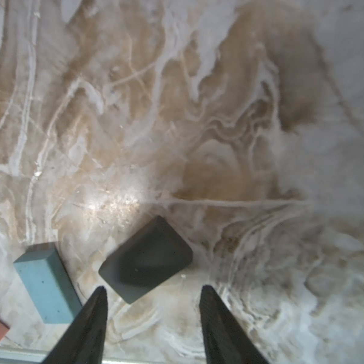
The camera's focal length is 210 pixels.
Prompt: how far away is the dark eraser @ 146,258 from the camera in this shot
Give it in inches. Leave out the unit.
Response: 3.9

Prompt: Is the gripper pointing at the dark eraser @ 146,258 tightly enough, meaning within 1 inch?
Response: yes

